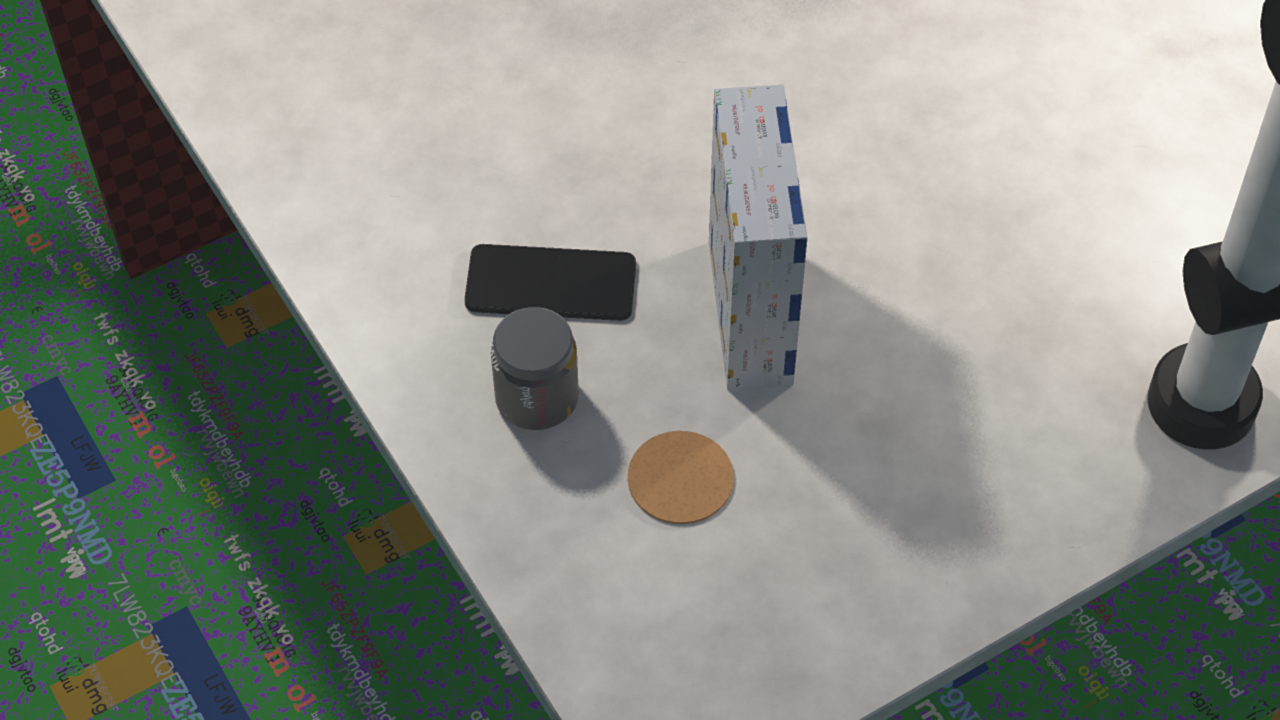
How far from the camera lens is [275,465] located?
296.1 cm

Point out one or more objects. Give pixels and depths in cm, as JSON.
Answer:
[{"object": "jar", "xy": [535, 368], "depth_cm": 202.7}, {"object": "phone", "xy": [551, 281], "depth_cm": 218.5}]

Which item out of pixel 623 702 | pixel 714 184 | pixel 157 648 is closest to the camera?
pixel 623 702

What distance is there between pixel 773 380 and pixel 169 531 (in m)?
1.07

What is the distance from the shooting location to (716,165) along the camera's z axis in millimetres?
2065

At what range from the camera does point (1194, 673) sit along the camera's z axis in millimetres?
2798

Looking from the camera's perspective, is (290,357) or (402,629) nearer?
(402,629)

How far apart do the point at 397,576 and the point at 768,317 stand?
3.211ft

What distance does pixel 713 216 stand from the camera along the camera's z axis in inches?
84.18

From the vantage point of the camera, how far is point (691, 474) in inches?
81.67

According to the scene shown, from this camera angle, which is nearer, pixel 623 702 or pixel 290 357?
pixel 623 702

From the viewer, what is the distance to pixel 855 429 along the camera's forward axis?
2104mm

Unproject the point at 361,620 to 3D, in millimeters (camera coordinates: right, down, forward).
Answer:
(-336, 315, 2840)

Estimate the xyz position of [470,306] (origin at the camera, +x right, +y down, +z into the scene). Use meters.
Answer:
(-0.156, -0.049, 2.170)

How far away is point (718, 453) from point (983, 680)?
33.04 inches

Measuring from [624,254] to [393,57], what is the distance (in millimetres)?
340

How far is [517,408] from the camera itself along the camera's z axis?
6.805 feet

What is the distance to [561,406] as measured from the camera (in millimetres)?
2081
